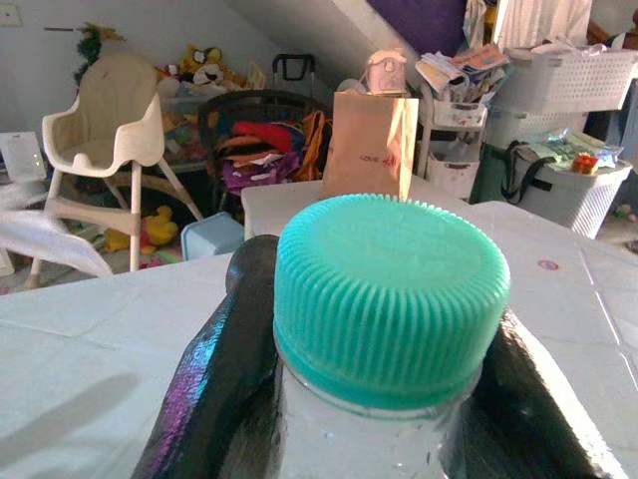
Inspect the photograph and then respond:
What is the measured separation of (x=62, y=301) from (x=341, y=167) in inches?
36.22

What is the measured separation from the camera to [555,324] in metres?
0.382

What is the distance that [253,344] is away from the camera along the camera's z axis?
64 mm

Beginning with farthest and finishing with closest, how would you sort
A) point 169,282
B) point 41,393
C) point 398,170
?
point 398,170, point 169,282, point 41,393

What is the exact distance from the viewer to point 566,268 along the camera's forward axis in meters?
0.477

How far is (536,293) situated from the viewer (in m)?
0.427

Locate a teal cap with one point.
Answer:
(389, 288)

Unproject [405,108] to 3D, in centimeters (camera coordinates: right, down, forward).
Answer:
(23.2, -35.1, 109.7)

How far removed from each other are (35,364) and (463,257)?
35.8 cm

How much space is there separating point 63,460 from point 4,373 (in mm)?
106

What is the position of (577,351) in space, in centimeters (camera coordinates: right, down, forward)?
(22.5, 10.0, 35.2)

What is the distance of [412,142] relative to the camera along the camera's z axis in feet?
3.922

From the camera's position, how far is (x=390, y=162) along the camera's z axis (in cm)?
113.1

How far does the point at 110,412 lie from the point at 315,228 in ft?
0.916

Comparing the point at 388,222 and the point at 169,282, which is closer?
the point at 388,222

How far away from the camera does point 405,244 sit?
63 millimetres

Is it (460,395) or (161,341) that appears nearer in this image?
(460,395)

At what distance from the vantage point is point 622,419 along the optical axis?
0.948 ft
